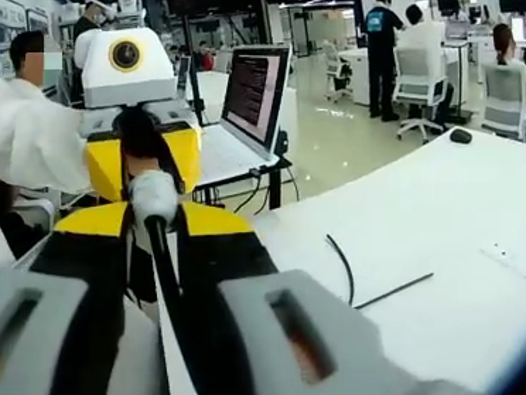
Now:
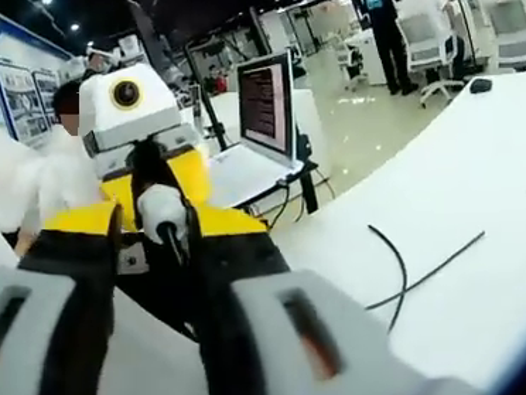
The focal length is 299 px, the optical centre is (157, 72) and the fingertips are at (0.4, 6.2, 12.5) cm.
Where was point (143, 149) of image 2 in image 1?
[132, 115]
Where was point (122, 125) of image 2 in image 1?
[114, 85]
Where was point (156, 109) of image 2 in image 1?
[153, 78]
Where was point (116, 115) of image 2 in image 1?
[111, 74]
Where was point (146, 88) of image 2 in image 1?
[147, 54]
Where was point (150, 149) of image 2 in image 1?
[141, 118]
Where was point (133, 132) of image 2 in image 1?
[124, 95]
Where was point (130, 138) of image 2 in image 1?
[120, 101]
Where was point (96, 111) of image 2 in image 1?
[91, 65]
